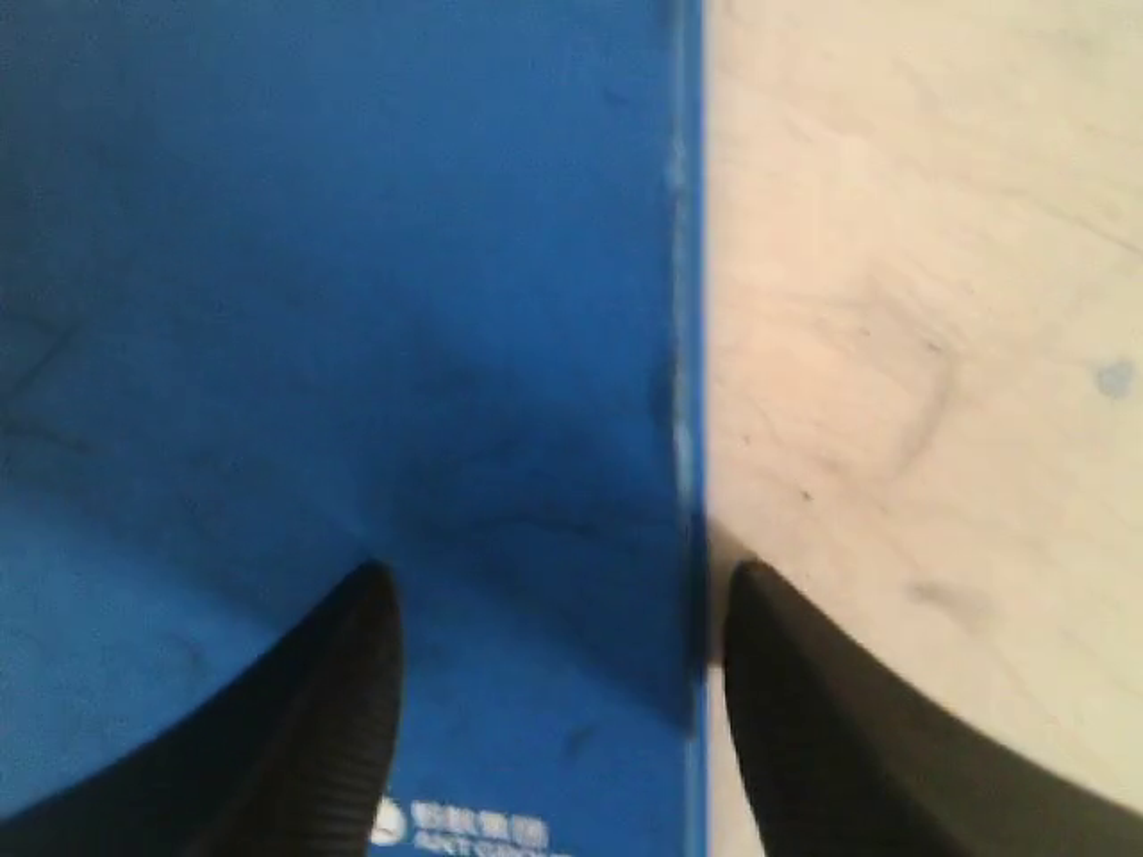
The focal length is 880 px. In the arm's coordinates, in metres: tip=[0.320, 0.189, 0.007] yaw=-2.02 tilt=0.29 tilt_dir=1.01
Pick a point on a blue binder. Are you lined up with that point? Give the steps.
Blue binder: pixel (445, 500)
Going straight down, the gripper lands at: (566, 621)
Gap right in the picture: about -0.017 m
Gap up in the picture: about 0.016 m
Picture right, in the arm's axes = (cos(yaw), sin(yaw)) = (cos(-2.02), sin(-2.02)) = (-0.434, -0.901)
Picture up, in the arm's axes = (-sin(yaw), cos(yaw)) = (0.901, -0.434)
Move = gap right * picture right + gap up * picture up = -0.017 * (-0.434, -0.901) + 0.016 * (0.901, -0.434) = (0.022, 0.008) m
Goal = tip + move = (0.320, 0.189) + (0.022, 0.008) = (0.342, 0.197) m
Distance to move = sqrt(0.022^2 + 0.008^2) = 0.023 m
Lined up (within 0.02 m)? 0.023 >= 0.02, so no
